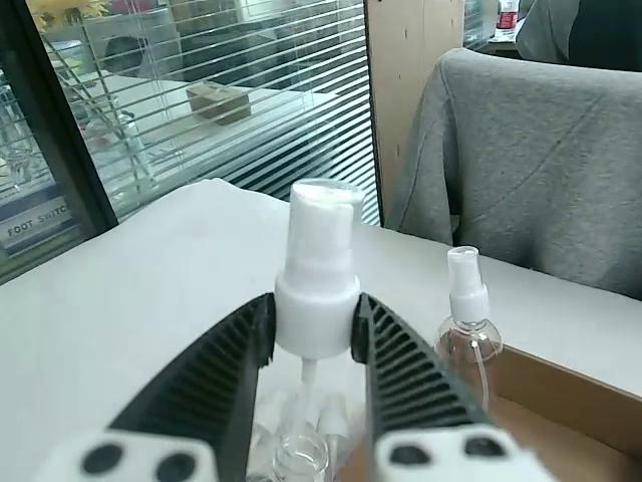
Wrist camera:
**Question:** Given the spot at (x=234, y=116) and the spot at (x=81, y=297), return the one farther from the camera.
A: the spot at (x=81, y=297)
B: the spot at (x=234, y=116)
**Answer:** B: the spot at (x=234, y=116)

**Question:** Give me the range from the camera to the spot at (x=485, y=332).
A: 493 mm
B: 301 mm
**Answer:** B: 301 mm

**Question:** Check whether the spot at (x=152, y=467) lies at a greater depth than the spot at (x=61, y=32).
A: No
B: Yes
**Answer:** A: No

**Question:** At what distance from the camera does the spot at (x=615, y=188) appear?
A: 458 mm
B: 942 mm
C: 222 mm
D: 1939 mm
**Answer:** A: 458 mm

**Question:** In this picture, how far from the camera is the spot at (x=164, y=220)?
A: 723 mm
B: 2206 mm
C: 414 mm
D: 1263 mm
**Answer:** A: 723 mm

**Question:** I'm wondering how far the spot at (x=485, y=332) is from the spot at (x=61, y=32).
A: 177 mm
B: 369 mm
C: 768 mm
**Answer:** C: 768 mm

